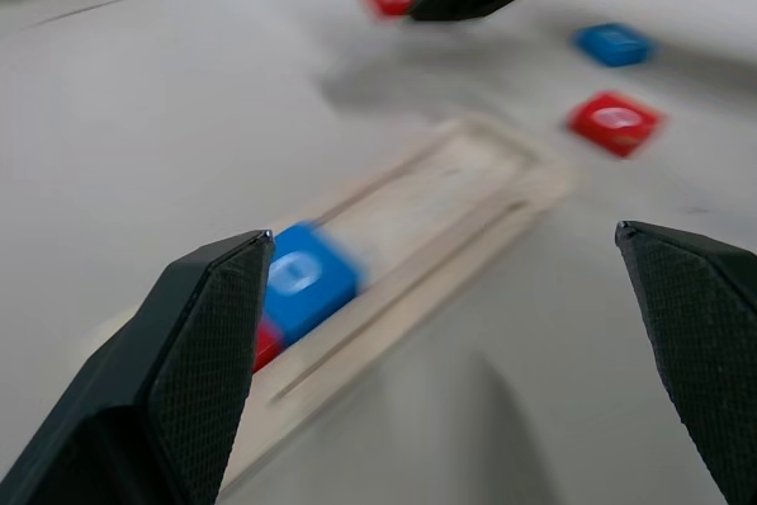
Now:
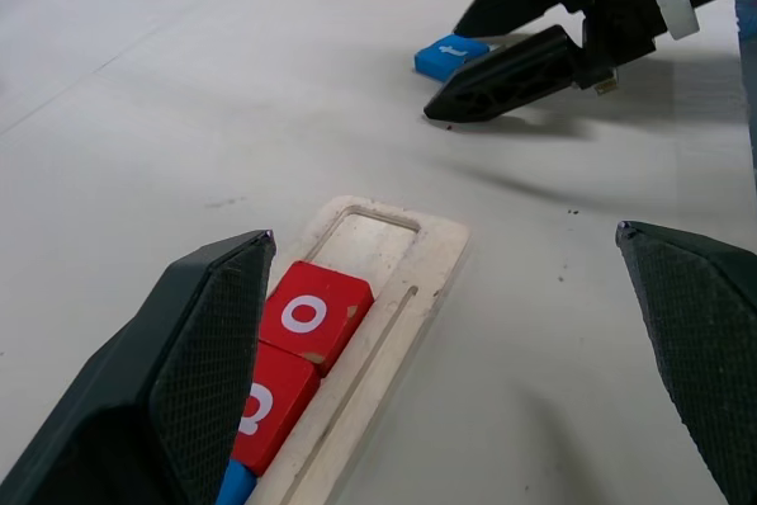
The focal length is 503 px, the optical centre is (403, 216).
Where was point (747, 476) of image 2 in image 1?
on the gripper
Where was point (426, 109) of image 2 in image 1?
moved
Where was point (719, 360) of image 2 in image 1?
on the gripper
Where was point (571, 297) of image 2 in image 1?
hidden
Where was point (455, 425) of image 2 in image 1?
[541, 339]
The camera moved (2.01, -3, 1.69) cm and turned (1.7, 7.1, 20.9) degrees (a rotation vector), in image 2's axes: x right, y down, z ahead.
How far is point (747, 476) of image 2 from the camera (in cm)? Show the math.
Match in image 1: it moves with the camera, so can't triangulate
Depth: about 6.5 cm
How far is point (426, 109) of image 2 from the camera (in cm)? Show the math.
Match in image 1: it moved, so can't triangulate
Depth: about 24.1 cm
